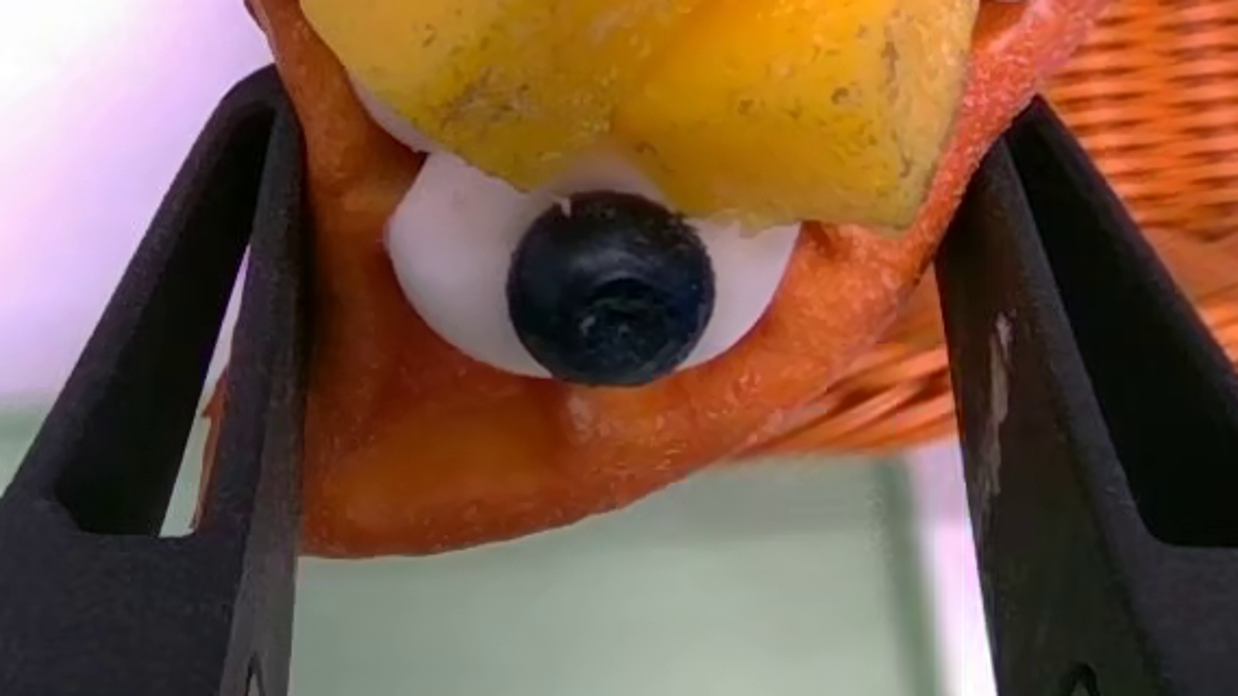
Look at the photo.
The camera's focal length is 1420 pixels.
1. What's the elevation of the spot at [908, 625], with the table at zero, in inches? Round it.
0 inches
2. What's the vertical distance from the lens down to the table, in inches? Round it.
12 inches
